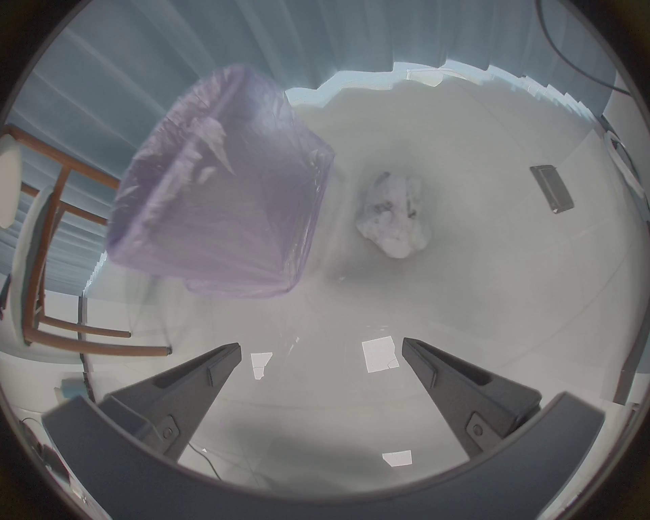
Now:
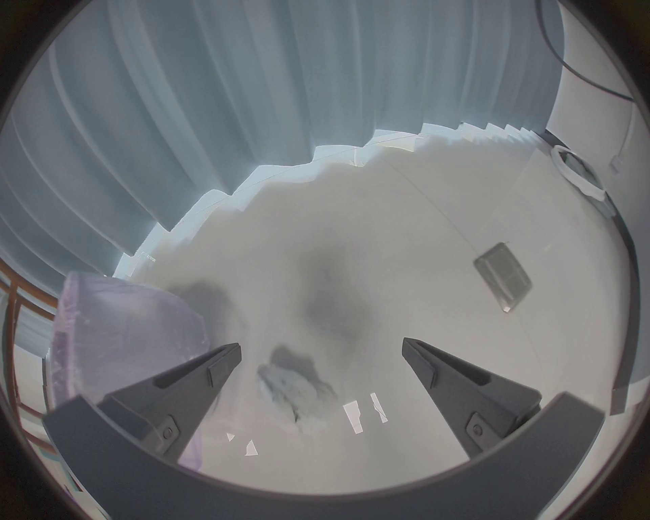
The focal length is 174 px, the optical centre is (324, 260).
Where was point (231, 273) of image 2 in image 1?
[324, 141]
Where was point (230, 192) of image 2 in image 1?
[314, 87]
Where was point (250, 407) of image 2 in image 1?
[343, 243]
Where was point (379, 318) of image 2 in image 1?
[462, 179]
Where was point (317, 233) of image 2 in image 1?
[405, 118]
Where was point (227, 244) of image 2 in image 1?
[316, 123]
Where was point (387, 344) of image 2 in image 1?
[469, 198]
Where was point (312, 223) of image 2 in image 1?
[400, 112]
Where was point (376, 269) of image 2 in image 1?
[457, 148]
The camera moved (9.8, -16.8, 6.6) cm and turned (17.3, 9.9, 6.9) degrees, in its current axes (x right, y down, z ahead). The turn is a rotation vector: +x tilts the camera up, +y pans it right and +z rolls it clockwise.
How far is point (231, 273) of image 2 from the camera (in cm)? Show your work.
Match in image 1: (324, 141)
Lens distortion: too large to triangulate
Depth ≈ 32.3 cm
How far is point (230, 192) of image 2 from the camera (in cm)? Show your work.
Match in image 1: (314, 87)
Lens distortion: too large to triangulate
Depth ≈ 41.8 cm
